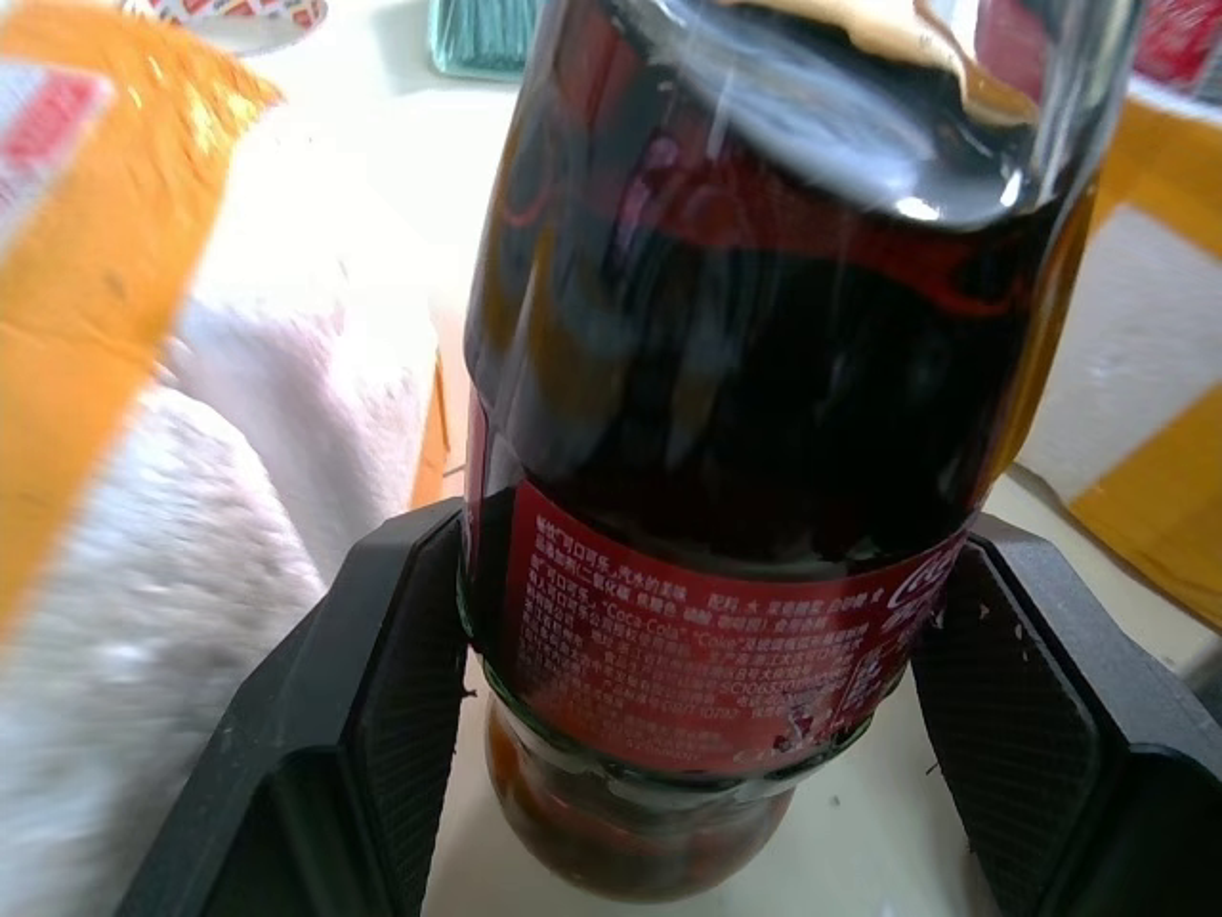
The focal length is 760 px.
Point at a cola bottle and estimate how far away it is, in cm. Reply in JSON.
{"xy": [736, 526], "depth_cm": 5.7}
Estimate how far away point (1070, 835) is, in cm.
6.3
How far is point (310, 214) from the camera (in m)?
0.118
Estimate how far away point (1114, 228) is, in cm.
15.4
